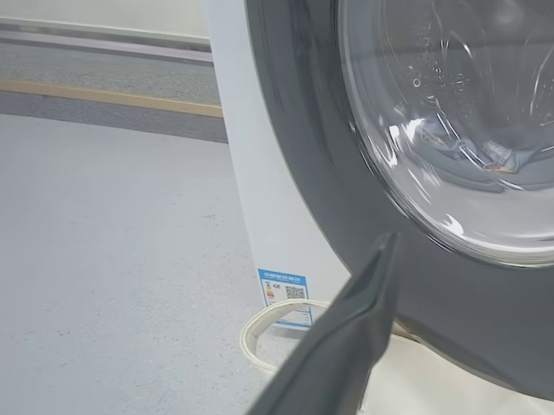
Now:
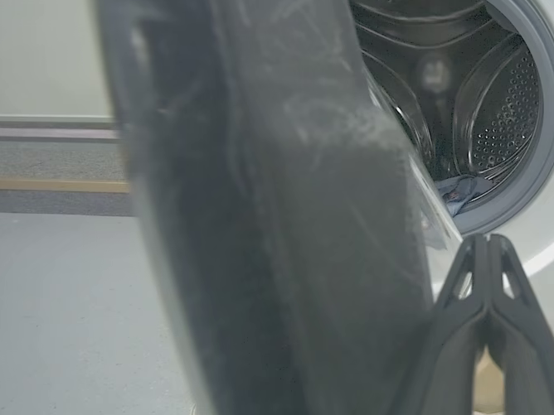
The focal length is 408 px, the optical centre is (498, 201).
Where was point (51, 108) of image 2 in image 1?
[102, 18]
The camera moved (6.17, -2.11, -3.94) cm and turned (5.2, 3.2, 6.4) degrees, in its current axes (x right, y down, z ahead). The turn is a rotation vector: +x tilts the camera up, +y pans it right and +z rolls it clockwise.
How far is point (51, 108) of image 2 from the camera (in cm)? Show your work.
In image 1: (102, 18)
Lens distortion: too large to triangulate
Estimated depth ≈ 109.8 cm
